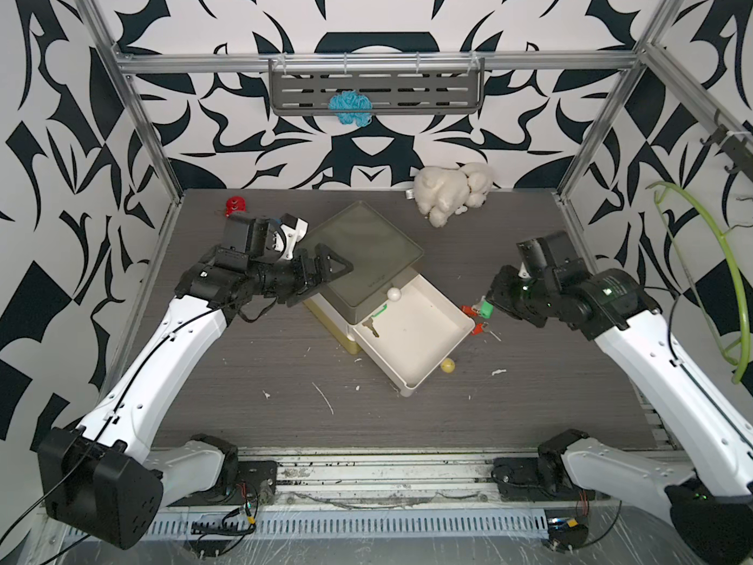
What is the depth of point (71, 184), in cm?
82.1
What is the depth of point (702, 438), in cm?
41.1
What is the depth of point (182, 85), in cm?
100.5
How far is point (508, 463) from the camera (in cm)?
76.5
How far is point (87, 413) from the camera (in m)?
0.413
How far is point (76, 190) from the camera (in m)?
0.832
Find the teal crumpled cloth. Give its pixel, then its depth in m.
(350, 107), 0.925 m
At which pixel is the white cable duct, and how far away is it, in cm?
(253, 524), 69.5 cm
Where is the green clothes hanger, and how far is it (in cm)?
(740, 375), 66.0 cm
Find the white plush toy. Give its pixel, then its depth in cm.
(439, 192), 110.5 cm
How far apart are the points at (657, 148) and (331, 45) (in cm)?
76.3
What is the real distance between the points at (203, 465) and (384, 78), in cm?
83.8
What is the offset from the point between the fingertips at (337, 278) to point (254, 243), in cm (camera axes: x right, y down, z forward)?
-11.5, -6.6, -14.1
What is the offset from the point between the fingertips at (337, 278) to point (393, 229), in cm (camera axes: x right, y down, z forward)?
11.4, -8.9, 13.4
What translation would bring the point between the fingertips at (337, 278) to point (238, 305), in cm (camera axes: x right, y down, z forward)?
-12.5, 1.6, -18.5
